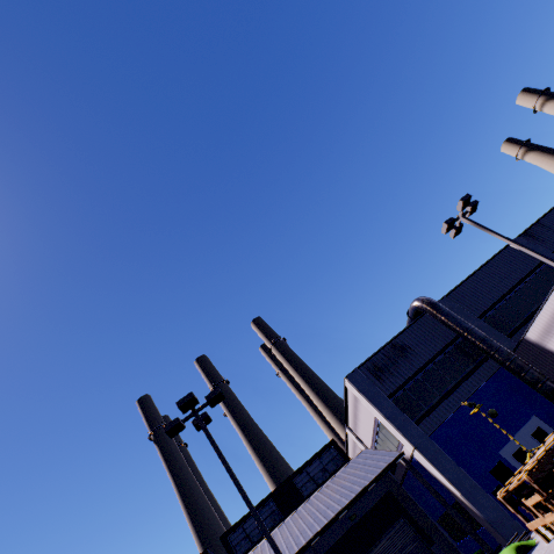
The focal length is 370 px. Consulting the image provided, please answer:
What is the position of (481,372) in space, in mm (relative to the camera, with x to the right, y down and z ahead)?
(11563, 5387, 21728)

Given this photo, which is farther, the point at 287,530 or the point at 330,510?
the point at 287,530

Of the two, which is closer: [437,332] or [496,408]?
[496,408]

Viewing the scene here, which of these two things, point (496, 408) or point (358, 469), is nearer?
point (496, 408)

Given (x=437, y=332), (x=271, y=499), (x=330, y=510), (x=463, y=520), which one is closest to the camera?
(x=463, y=520)

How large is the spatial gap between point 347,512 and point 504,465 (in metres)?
10.6

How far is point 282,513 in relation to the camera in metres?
27.4

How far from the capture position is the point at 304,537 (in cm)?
1943

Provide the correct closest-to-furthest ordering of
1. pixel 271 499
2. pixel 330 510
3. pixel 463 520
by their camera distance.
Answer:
pixel 463 520 < pixel 330 510 < pixel 271 499

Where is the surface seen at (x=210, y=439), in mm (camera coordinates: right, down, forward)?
(-2363, 5771, 13255)

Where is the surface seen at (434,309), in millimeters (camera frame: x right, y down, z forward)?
(9747, 1999, 23494)

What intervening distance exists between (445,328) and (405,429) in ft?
23.6

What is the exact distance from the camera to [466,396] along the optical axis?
20968 millimetres

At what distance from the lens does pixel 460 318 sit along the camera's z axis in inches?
896

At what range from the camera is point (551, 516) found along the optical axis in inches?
452

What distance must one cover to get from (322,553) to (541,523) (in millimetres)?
14940

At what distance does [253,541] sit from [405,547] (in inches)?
407

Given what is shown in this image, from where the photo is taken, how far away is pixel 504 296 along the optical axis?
81.2ft

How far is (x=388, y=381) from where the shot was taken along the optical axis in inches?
870

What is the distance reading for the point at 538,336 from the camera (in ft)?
65.0

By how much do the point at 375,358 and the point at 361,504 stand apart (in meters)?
9.82

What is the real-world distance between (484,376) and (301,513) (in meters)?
13.7

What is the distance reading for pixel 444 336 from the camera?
23494 millimetres
